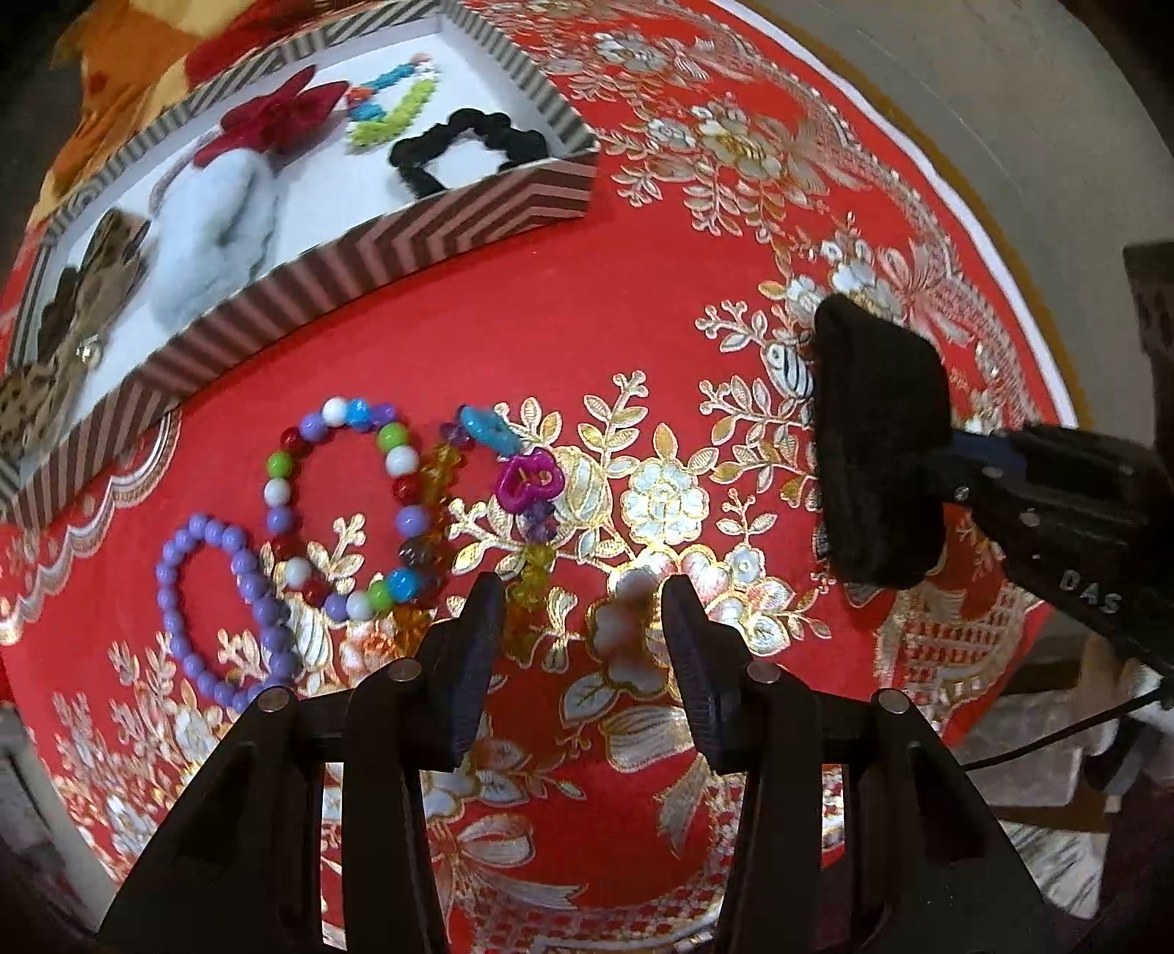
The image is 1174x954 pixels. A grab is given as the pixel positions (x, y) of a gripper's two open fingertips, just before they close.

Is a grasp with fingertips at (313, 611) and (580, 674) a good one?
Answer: No

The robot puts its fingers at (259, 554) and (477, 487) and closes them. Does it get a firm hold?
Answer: Yes

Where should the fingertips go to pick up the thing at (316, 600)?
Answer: [[246, 487], [481, 534]]

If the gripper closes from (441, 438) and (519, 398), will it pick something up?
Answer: Yes

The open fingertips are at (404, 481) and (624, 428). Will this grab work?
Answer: No

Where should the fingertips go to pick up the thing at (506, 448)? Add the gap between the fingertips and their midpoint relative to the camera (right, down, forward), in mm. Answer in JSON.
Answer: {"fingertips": [[454, 462], [555, 419]], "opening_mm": 34, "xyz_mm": [-23, -12, 136]}

